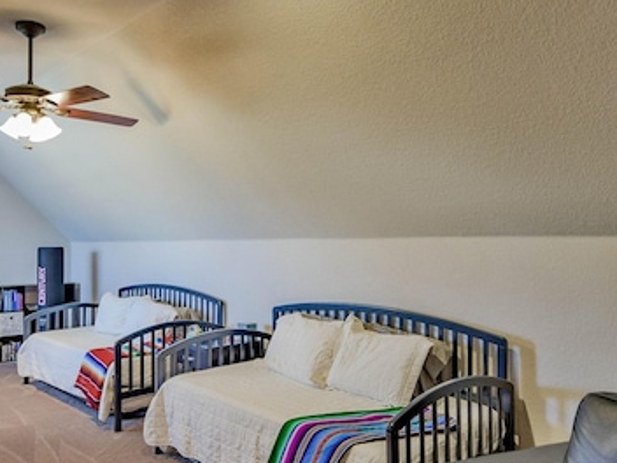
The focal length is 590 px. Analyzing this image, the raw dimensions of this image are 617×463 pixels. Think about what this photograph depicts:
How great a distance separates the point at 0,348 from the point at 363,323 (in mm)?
4661

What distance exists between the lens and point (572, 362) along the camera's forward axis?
287 cm

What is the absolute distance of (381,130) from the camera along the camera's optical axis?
299cm

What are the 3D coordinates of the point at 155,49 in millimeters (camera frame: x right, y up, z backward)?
(-877, 1037, -3388)

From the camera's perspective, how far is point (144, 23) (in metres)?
3.22

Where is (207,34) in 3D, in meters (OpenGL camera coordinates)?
(-0.52, 1.01, -3.03)

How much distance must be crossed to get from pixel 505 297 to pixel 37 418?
3.58m

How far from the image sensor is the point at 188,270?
218 inches

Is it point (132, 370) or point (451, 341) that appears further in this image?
point (132, 370)

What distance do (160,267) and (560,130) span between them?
14.5ft

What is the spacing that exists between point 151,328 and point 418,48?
9.49 feet

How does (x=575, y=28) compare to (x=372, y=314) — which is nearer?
(x=575, y=28)

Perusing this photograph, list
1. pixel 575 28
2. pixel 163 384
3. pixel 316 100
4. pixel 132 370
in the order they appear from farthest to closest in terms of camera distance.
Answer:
pixel 132 370 → pixel 163 384 → pixel 316 100 → pixel 575 28

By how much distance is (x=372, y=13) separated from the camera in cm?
241

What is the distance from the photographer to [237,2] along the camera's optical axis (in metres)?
2.73

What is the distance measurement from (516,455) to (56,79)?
12.9ft

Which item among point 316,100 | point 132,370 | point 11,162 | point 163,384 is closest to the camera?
point 316,100

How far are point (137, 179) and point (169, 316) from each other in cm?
119

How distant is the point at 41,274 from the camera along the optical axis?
6.30 metres

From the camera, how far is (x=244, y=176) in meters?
4.05

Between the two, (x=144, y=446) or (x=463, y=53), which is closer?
(x=463, y=53)

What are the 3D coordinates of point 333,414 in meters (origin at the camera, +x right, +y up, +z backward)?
(0.13, -0.93, -2.94)

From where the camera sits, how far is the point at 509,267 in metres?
3.16
